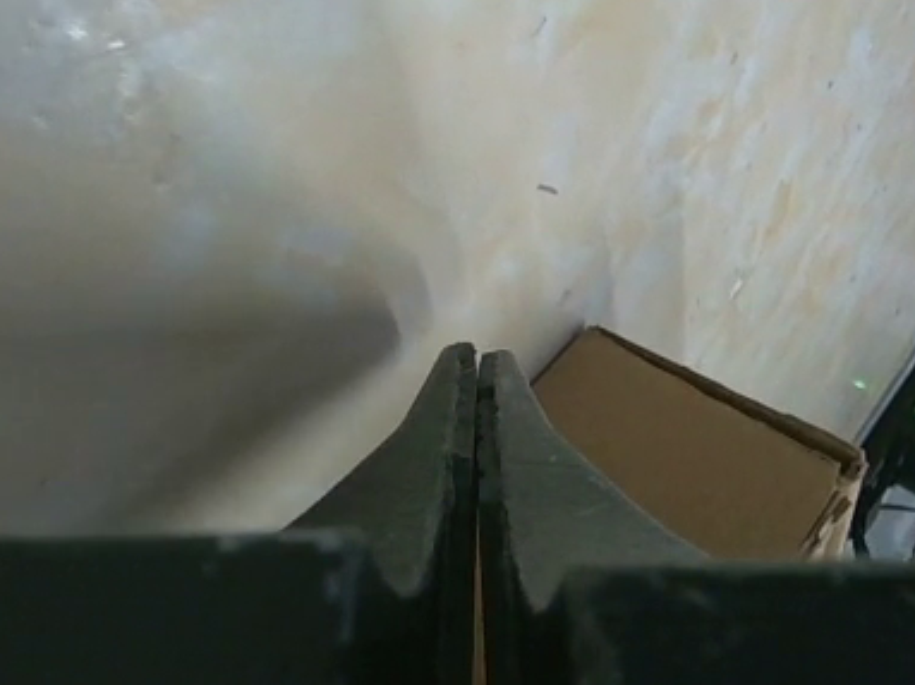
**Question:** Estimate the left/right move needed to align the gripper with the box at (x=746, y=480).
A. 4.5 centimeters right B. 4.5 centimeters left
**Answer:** A.

